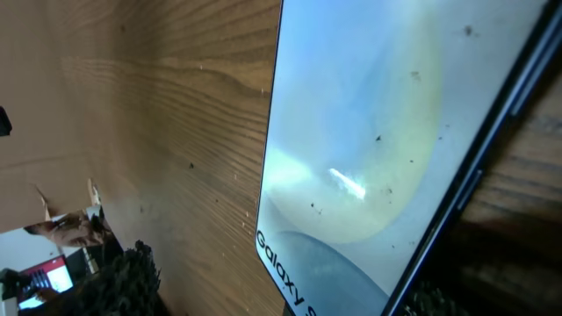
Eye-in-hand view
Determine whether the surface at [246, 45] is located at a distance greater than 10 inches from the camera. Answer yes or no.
no
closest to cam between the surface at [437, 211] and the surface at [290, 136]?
the surface at [437, 211]
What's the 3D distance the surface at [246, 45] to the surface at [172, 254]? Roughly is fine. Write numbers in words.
ten inches
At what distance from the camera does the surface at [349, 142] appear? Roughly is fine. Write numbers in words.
three inches
